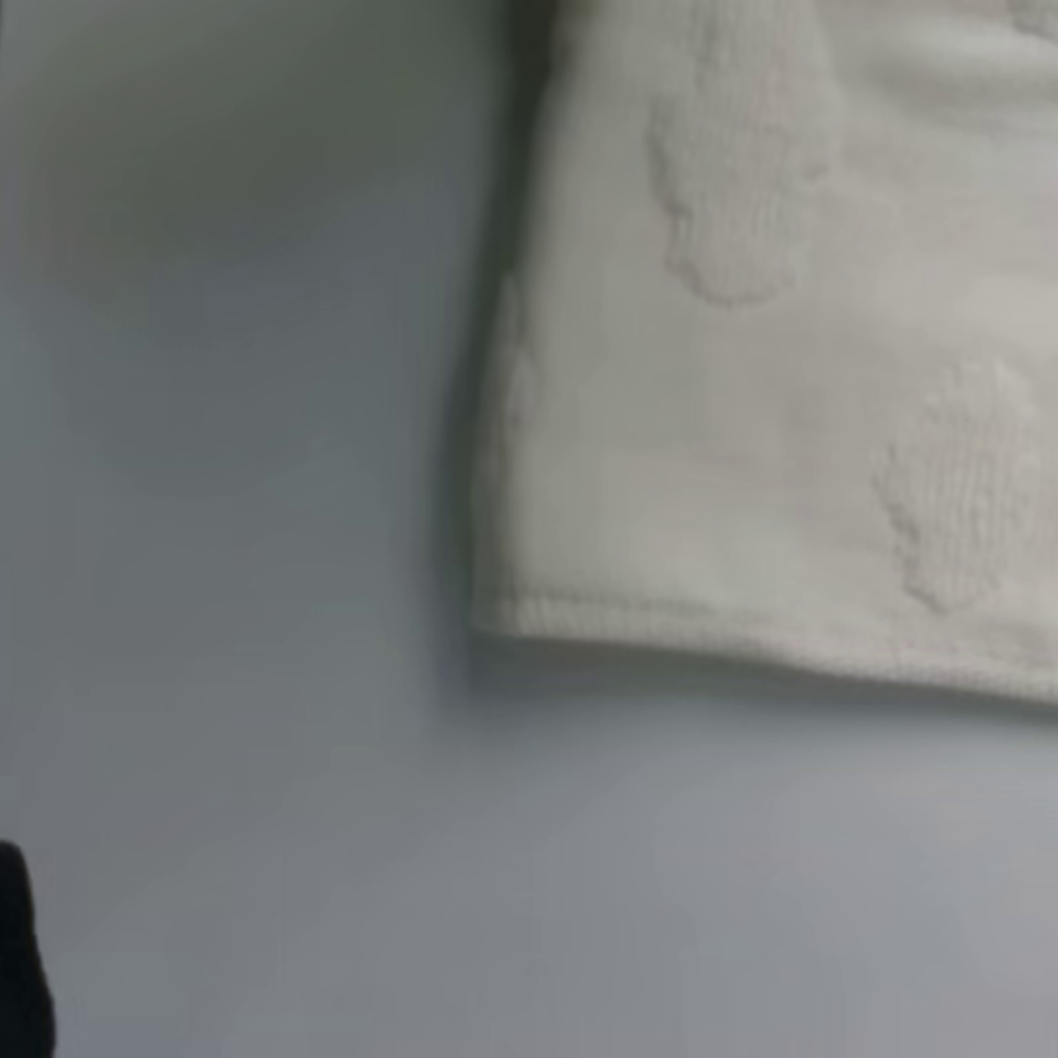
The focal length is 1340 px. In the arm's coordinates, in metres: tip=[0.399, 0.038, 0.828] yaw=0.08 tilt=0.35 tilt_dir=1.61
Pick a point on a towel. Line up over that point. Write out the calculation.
Towel: pixel (854, 364)
Where the gripper would land: (504, 685)
Error right in the picture ≈ 0.055 m
Error up in the picture ≈ 0.052 m
Picture right, in the arm's axes = (cos(yaw), sin(yaw)) = (cos(0.08), sin(0.08)) = (0.997, 0.080)
Picture up, in the arm's axes = (-sin(yaw), cos(yaw)) = (-0.080, 0.997)
Move = error right · picture right + error up · picture up = 0.055 · (0.997, 0.080) + 0.052 · (-0.080, 0.997) = (0.051, 0.056) m
New position = tip + move = (0.399, 0.038) + (0.051, 0.056) = (0.450, 0.094) m
Length of the move = √(0.051² + 0.056²) = 0.076 m
Lined up already (within 0.02 m)? 0.076 ≥ 0.02, so no
